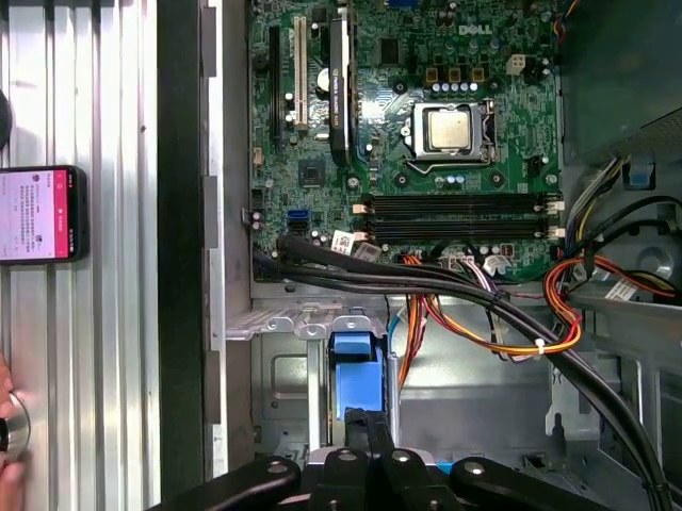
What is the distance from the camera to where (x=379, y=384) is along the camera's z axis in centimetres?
19.3

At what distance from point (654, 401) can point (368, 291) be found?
0.171 m

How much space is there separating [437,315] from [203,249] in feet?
0.517

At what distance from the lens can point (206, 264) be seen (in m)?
0.183

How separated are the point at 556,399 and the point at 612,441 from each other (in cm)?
5.1

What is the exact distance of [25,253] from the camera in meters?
0.344

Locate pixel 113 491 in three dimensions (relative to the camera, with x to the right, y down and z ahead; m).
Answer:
(-0.191, 0.193, 0.349)

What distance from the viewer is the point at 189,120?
0.590 feet

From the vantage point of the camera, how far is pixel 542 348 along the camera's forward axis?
0.246m

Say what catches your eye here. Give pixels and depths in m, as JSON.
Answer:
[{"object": "phone", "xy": [37, 213], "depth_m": 0.344}]

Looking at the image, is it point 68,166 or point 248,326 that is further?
point 68,166

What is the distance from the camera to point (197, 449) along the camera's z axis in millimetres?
176

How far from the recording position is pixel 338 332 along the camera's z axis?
0.642 feet

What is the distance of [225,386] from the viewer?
0.185 metres

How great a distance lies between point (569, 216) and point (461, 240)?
89 millimetres

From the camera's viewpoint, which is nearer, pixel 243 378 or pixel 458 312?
pixel 243 378

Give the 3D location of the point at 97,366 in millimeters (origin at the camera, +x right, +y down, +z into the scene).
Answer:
(-206, 90, 353)

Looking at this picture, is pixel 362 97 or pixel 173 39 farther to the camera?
pixel 362 97
